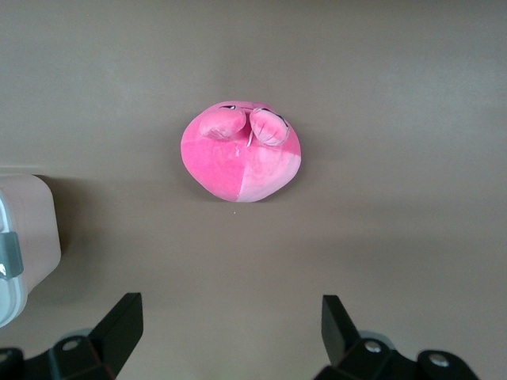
Input: I need the distance between the fingertips and the toy. Reply in plain English.
Output: It measures 271mm.
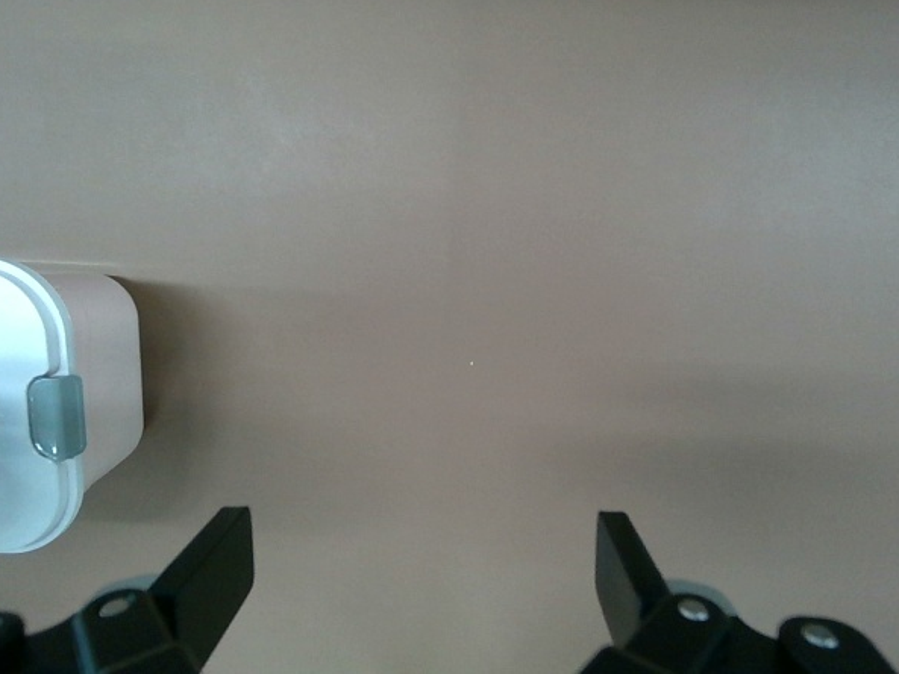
Input: I need the distance between the fingertips and the box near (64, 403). Reply in plain English.
Output: It measures 402mm.
